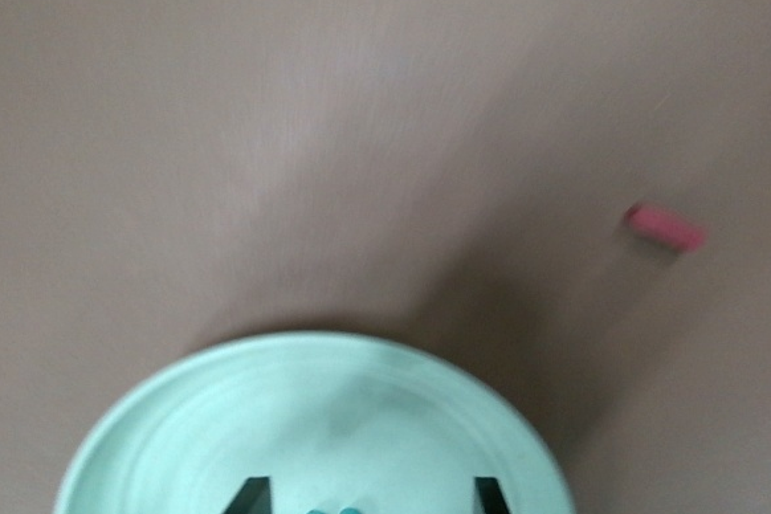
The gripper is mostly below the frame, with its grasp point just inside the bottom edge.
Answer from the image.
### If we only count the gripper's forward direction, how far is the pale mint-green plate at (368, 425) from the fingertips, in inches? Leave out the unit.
1.4

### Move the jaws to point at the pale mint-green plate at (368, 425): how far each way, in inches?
left 0.1, then up 0.5

